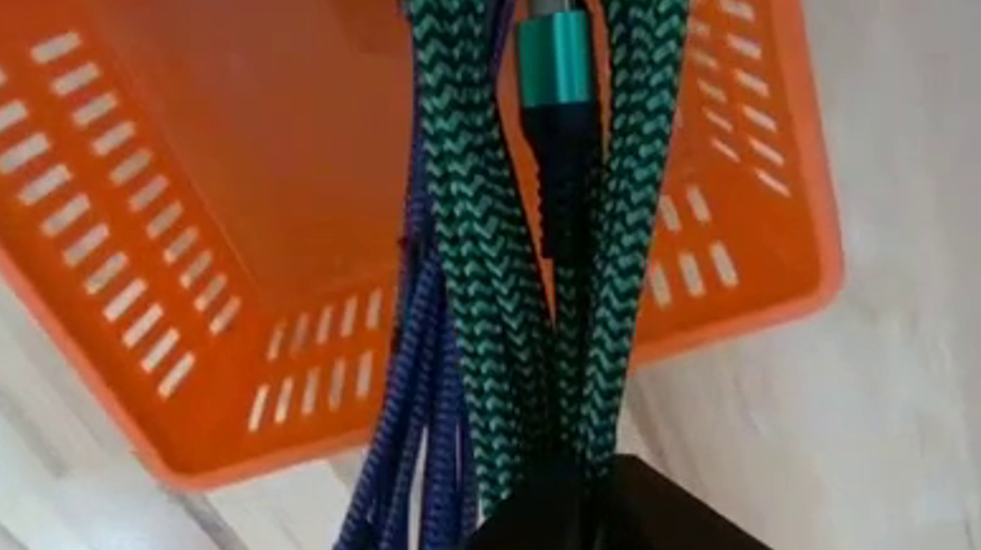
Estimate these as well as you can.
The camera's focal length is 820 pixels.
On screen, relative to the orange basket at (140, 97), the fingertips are lower.
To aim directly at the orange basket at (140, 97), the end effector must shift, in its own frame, up.
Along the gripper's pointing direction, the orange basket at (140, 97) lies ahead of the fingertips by 10.3 cm.
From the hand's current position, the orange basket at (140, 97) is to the left.
